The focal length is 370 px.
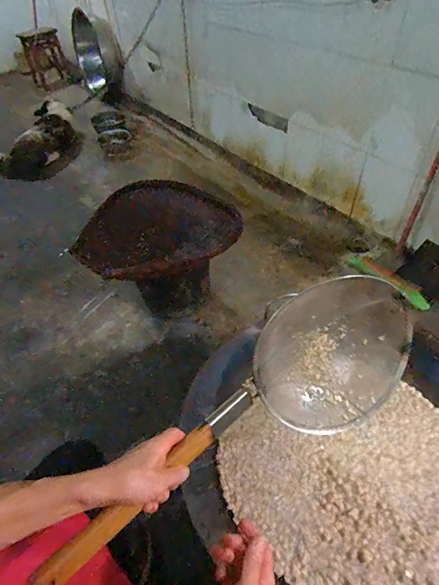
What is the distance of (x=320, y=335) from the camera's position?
66.9cm

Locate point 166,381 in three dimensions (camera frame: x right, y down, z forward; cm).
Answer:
(-20.6, 34.4, 140.4)

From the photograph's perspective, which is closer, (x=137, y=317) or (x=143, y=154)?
(x=137, y=317)

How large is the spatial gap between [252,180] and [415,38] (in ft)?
3.798

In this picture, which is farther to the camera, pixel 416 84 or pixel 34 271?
pixel 34 271

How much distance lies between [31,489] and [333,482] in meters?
0.593

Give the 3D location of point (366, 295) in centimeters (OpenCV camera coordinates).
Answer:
(24.6, 0.6, 62.9)

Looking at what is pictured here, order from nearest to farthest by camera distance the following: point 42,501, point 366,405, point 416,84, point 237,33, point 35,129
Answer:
point 42,501 → point 366,405 → point 416,84 → point 237,33 → point 35,129

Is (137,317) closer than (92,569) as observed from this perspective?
No

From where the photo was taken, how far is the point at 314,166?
1927 millimetres

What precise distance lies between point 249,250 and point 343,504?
46.08 inches

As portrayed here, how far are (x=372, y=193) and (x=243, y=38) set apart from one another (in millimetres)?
1055

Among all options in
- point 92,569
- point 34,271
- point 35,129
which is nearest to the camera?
point 92,569

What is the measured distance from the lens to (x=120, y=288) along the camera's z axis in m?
1.487

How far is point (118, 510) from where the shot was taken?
0.430 m

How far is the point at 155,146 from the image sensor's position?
8.428 ft

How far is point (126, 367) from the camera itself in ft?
4.524

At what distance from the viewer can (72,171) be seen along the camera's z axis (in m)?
2.472

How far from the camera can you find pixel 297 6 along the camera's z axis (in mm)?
1629

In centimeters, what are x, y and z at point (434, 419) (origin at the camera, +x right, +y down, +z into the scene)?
(49.2, 29.2, 84.8)

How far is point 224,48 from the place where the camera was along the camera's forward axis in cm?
206.1

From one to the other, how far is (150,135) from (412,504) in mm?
2577

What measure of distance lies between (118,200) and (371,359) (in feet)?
3.634
